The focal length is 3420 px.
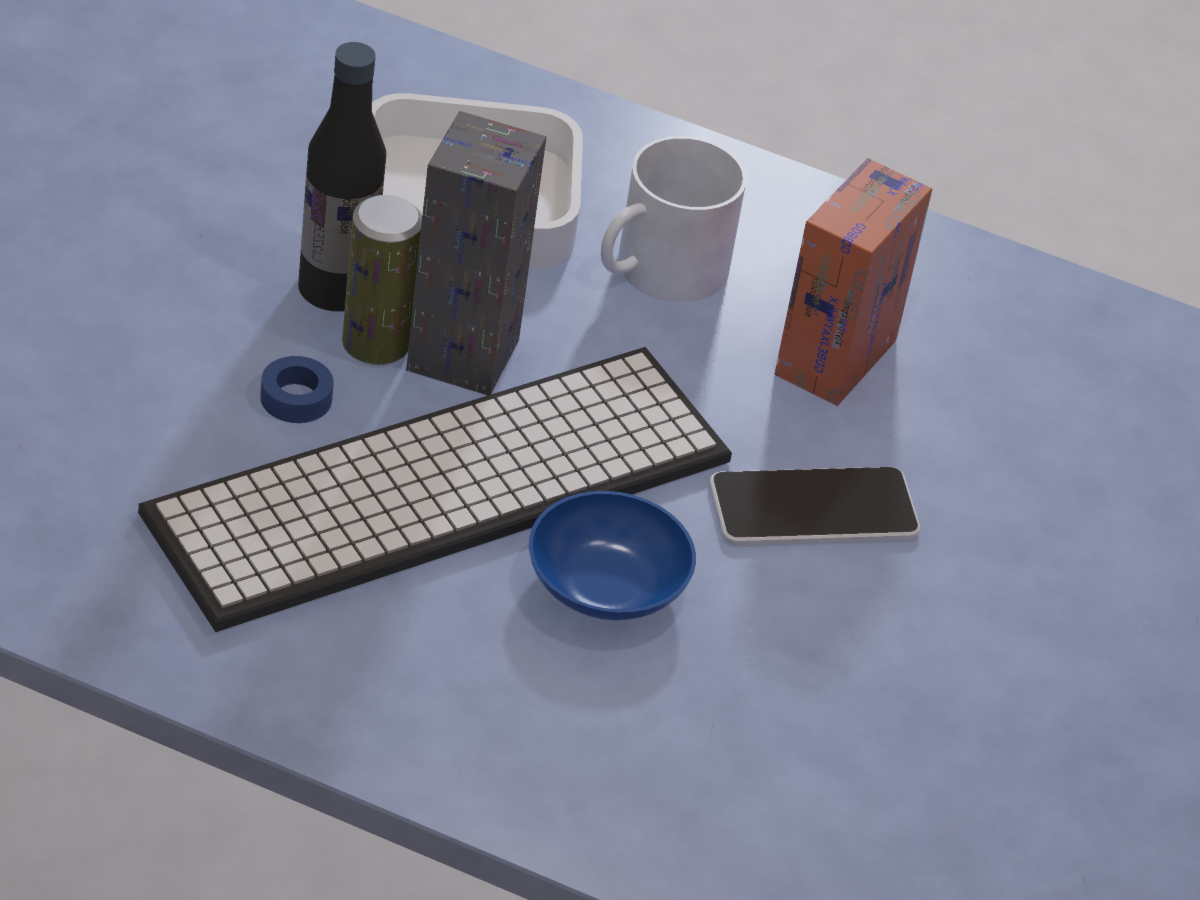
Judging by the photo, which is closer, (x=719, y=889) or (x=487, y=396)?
(x=719, y=889)

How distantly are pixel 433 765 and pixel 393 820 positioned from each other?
5.4 cm

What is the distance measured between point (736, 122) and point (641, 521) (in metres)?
1.742

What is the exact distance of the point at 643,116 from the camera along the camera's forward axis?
2.911 meters

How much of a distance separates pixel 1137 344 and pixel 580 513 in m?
0.529

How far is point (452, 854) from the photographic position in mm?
2327

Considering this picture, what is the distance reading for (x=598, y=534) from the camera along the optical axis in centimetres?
253.2

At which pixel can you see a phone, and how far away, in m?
(813,506), 2.580 m

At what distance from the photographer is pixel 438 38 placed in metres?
2.956

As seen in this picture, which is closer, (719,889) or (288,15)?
(719,889)

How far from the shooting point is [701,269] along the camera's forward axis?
8.938 feet

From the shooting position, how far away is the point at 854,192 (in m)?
2.616

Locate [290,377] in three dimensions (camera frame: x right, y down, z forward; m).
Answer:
(-0.237, -0.055, 2.616)

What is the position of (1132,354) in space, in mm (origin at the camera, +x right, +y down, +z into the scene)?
(430, -77, 2762)

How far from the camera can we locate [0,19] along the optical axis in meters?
2.904

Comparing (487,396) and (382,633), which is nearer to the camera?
(382,633)

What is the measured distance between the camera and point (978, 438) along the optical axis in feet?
8.756

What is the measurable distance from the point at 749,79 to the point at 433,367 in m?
1.714
